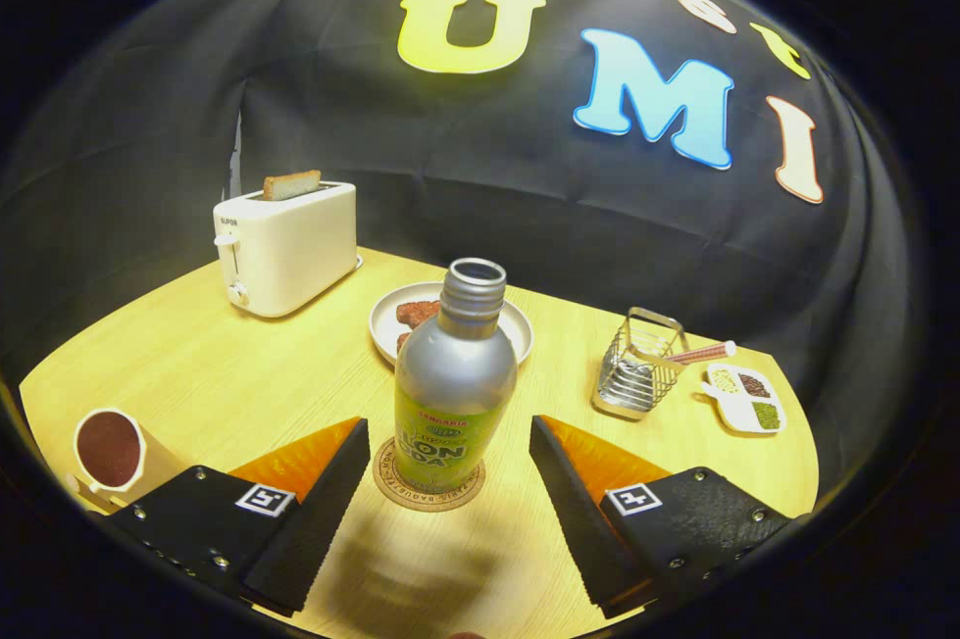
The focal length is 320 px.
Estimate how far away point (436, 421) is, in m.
0.138
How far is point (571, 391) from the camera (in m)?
0.325
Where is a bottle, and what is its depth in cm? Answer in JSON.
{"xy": [455, 380], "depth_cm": 12.7}
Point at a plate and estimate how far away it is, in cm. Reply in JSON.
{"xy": [517, 330], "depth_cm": 39.1}
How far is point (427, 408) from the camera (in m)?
0.135
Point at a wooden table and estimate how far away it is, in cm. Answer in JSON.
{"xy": [227, 374], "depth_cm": 29.9}
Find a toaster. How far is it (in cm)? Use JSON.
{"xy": [286, 248], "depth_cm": 37.6}
